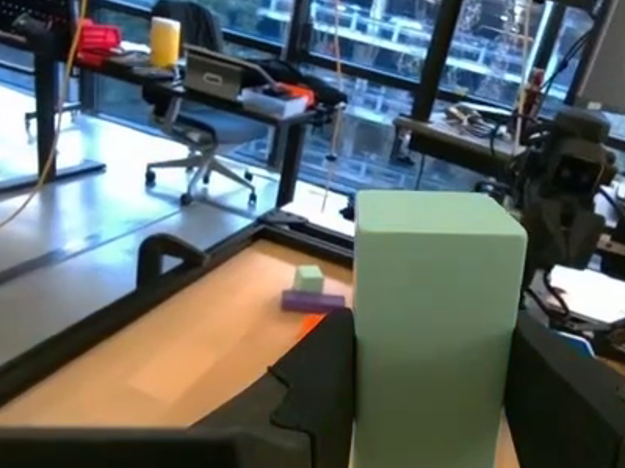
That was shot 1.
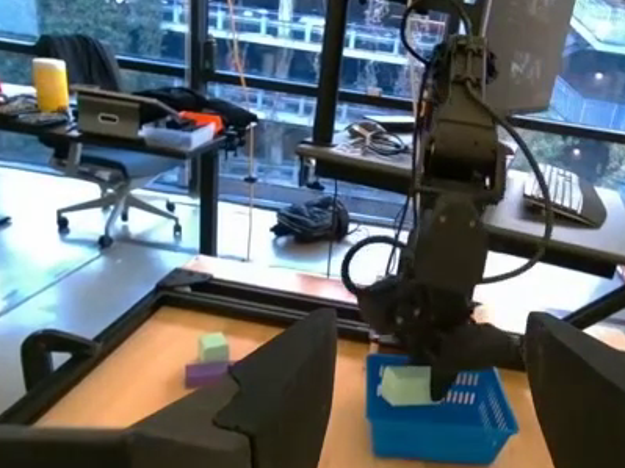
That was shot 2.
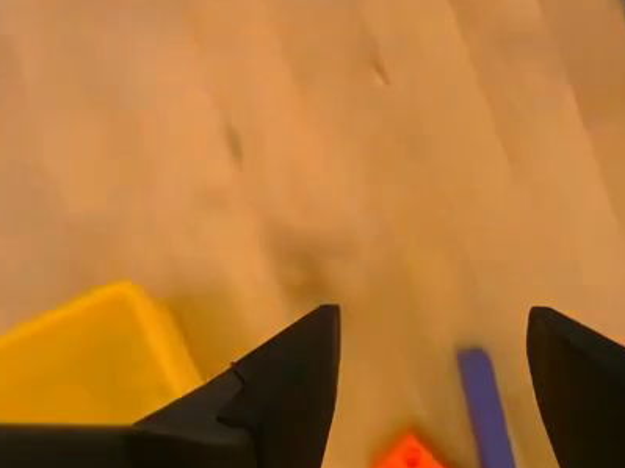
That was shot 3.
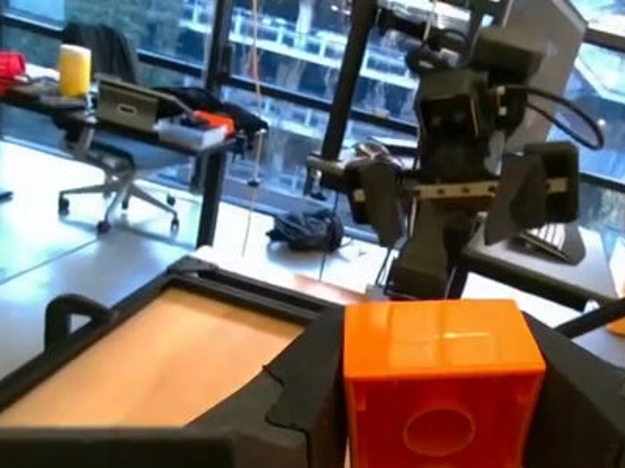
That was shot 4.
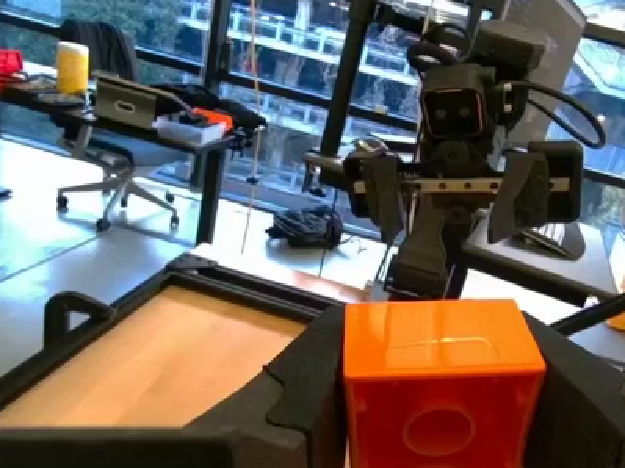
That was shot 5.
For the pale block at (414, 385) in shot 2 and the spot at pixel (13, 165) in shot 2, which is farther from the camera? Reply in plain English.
The spot at pixel (13, 165) in shot 2, it's more distant.
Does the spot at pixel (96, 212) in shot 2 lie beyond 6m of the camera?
no
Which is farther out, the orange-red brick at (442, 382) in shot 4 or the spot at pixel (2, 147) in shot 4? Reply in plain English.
The spot at pixel (2, 147) in shot 4 is the more distant one.
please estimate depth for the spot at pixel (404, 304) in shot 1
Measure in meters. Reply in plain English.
Somewhere near 0.088m.
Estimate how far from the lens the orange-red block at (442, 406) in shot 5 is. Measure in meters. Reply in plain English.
It's about 0.080m away.
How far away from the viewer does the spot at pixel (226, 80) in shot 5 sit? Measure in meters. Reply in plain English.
The camera is 3.614m from the spot at pixel (226, 80) in shot 5.
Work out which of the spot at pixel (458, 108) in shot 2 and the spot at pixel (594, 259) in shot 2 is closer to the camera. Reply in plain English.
Pretty sure it's the spot at pixel (458, 108) in shot 2.
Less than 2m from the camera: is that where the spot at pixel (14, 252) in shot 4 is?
no
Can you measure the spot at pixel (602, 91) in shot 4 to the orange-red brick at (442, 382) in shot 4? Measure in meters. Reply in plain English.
My estimate is 3.642m.
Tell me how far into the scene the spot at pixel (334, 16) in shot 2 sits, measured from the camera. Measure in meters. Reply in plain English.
Around 1.101m.
